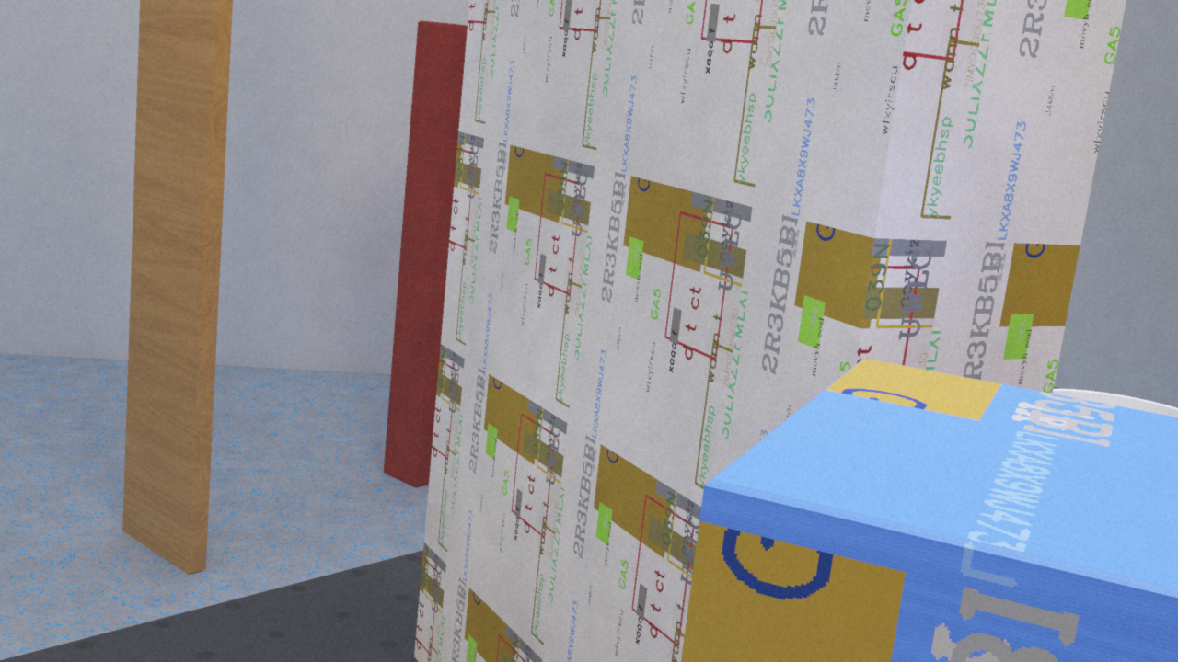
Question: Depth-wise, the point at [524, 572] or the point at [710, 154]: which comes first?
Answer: the point at [710, 154]

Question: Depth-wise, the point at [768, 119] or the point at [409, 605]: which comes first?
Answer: the point at [768, 119]

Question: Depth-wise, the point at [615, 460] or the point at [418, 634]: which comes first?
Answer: the point at [615, 460]

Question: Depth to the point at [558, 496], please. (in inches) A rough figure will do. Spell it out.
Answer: fourteen inches

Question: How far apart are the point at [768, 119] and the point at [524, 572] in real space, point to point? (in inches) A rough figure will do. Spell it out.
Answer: seven inches

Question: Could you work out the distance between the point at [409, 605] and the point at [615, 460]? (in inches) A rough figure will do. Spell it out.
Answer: eight inches

